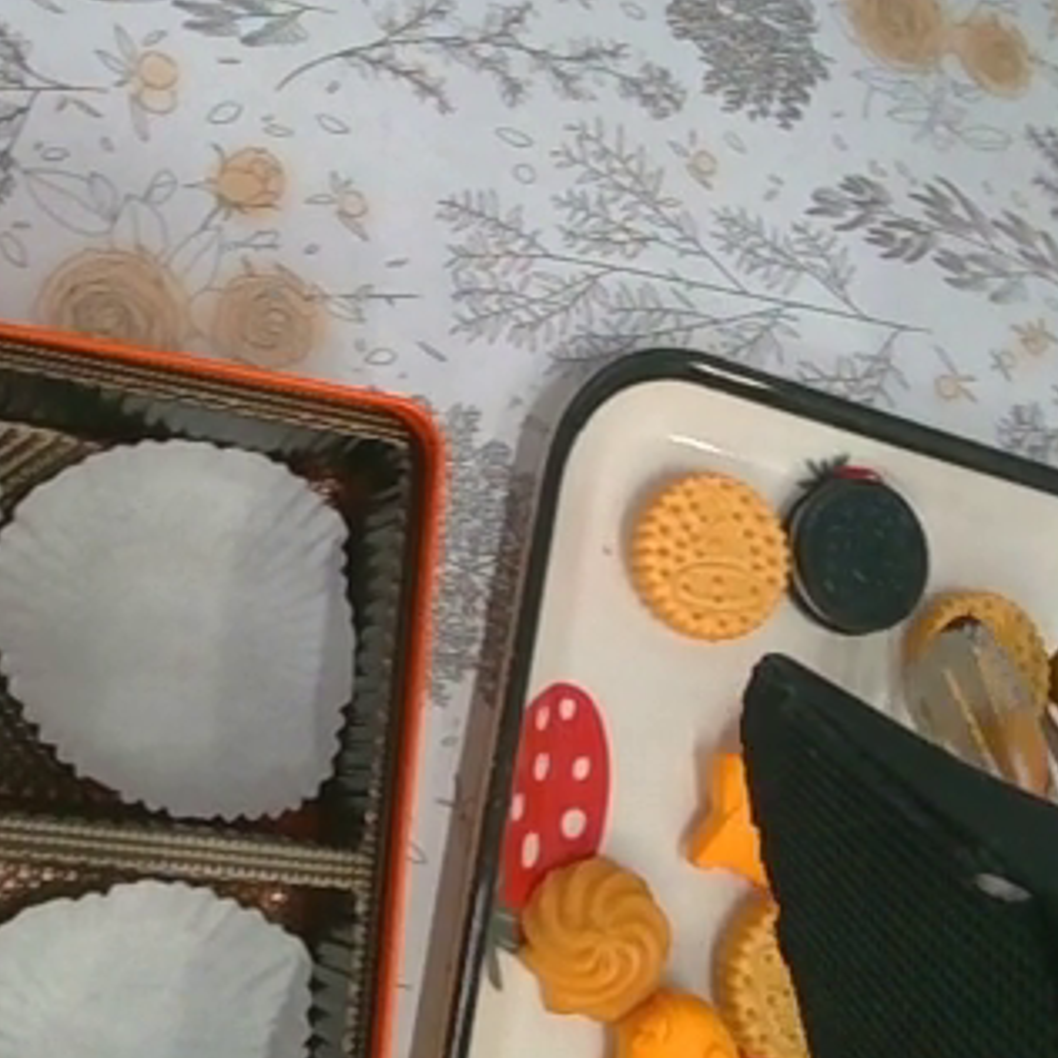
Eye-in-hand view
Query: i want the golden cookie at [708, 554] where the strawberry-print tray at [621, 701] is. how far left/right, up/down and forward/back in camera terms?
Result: Left: 25 millimetres, then down: 41 millimetres, then back: 4 millimetres
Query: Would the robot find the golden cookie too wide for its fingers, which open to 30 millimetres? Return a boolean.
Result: True
